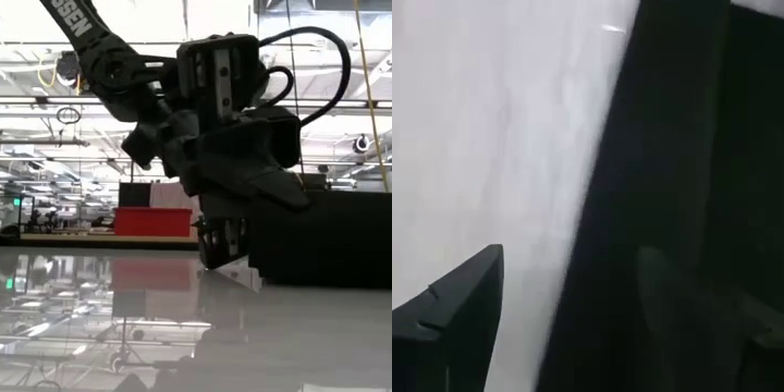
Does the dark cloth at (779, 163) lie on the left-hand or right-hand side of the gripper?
It's right for the dark cloth at (779, 163).
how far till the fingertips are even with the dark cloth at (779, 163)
The dark cloth at (779, 163): 8.8 centimetres.
